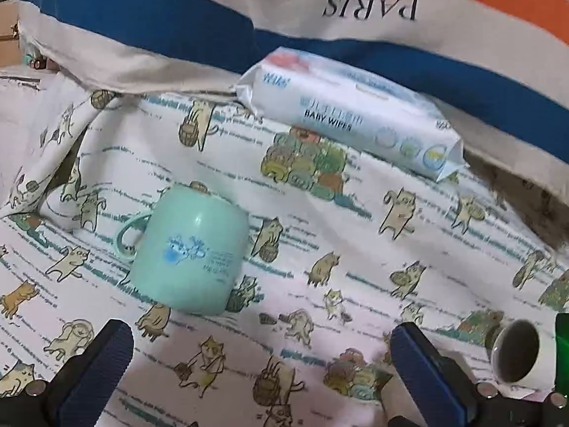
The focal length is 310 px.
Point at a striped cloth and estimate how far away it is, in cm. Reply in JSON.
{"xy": [143, 0], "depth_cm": 19.2}
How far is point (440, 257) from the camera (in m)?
0.28
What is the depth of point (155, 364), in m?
0.20
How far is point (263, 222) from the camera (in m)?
0.30
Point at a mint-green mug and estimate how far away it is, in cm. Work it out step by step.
Position in the image: (187, 255)
Opposite edges: (158, 302), (202, 192)
Size in the image = √((202 − 158)² + (302 − 192)²) = 118 px
Actual size ≈ 9.3 cm
Depth = focal length × actual size ÷ size in the image = 310 × 9.3 ÷ 118 = 24.4 cm
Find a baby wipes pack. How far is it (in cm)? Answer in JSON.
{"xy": [355, 107], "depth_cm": 22.7}
